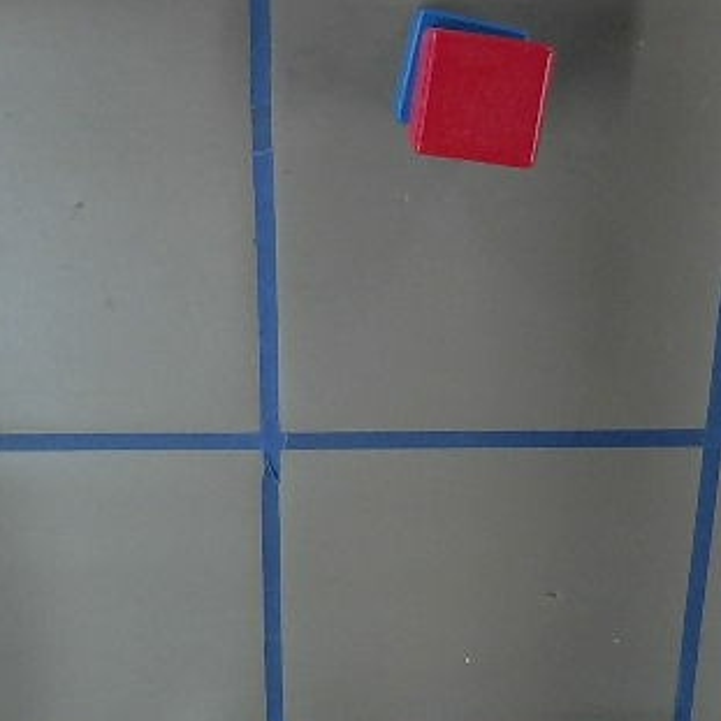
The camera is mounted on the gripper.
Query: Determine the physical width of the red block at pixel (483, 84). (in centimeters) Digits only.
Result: 5.2
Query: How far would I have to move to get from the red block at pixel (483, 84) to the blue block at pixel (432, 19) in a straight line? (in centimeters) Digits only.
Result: 5.9
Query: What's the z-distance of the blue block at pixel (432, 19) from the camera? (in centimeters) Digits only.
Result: 47.0
